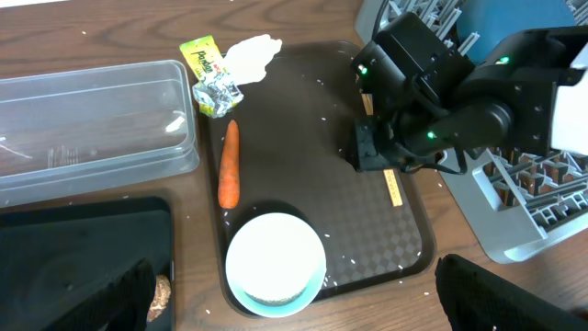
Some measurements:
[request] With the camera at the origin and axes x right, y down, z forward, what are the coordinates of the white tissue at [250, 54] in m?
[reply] (-0.076, -0.183, 0.491)
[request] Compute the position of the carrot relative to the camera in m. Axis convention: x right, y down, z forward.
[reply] (-0.090, 0.032, 0.405)
